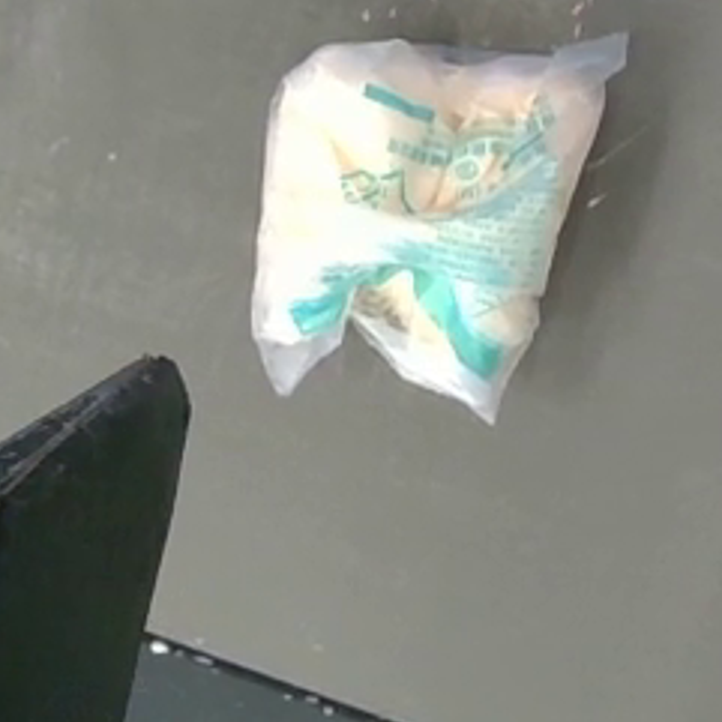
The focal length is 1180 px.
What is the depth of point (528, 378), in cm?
30.6
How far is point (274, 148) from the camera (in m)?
0.273
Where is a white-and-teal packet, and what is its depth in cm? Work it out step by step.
Pixel: (417, 223)
Edges: (408, 380), (451, 50)
Size in the image = sqrt((451 - 408)^2 + (380 - 50)^2) = 333 px
Physical size: about 8.0 cm
Depth = focal length * physical size / size in the image = 1180 * 8.0 / 333 = 28.3 cm
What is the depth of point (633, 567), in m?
0.310
